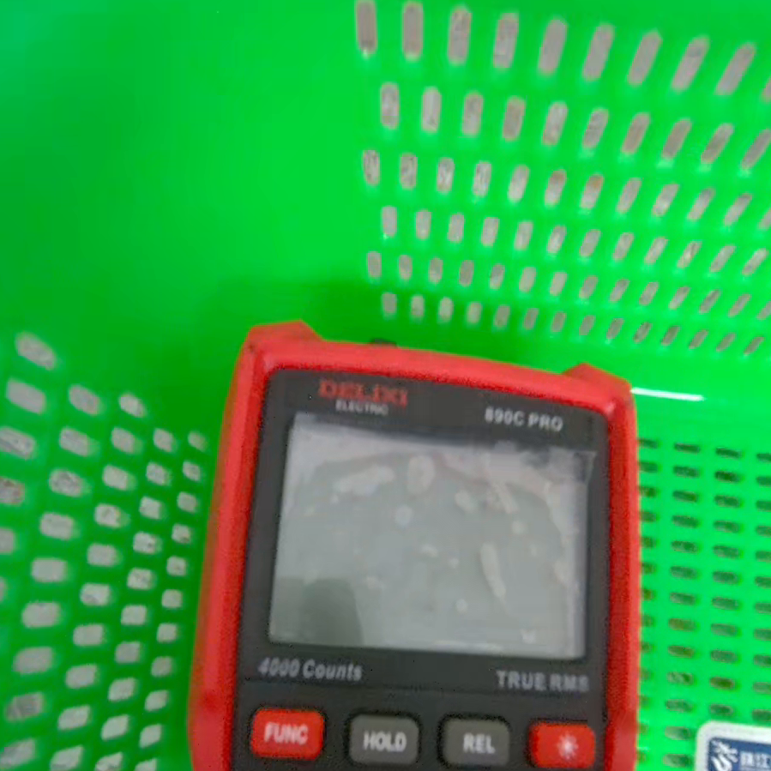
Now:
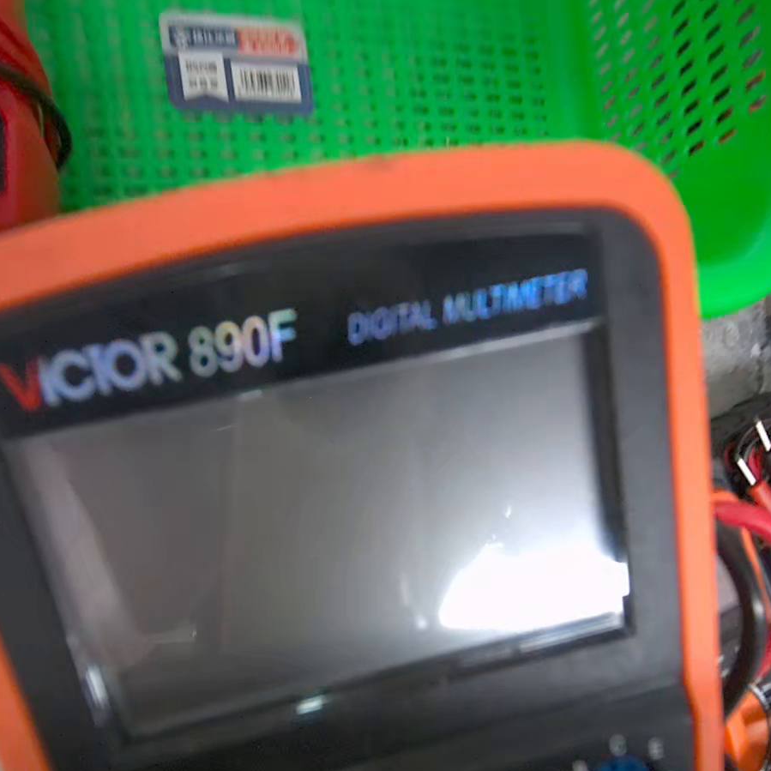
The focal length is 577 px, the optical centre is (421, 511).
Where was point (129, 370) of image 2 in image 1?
moved
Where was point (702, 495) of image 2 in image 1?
moved
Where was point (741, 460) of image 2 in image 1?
out of view
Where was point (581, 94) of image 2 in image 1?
out of view
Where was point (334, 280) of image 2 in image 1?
moved
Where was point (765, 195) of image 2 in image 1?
out of view
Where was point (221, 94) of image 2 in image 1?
out of view
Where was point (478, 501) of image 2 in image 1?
out of view
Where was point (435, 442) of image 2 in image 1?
out of view
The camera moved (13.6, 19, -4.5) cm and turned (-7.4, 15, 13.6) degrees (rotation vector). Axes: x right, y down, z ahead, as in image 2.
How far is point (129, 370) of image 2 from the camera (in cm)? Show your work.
Match in image 1: it moved, so can't triangulate
Depth by eye ≈ 5.0 cm
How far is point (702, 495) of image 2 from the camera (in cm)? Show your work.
Match in image 1: it moved, so can't triangulate
Depth by eye ≈ 6.1 cm
